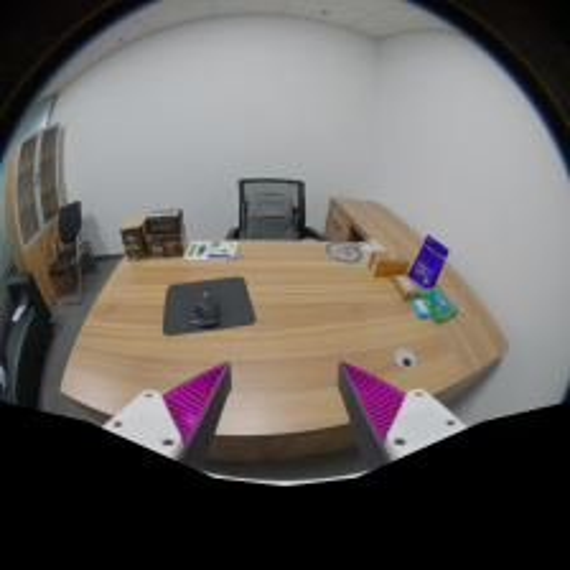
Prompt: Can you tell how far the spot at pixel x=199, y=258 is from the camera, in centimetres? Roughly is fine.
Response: 79 centimetres

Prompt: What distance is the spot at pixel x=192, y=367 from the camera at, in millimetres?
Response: 450 millimetres

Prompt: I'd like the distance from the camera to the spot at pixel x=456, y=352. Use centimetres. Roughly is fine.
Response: 53 centimetres

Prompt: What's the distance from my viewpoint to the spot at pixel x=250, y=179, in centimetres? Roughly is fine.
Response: 128 centimetres

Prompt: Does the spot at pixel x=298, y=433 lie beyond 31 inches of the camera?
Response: no

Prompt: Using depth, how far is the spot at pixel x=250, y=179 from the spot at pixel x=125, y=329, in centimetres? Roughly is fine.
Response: 113 centimetres

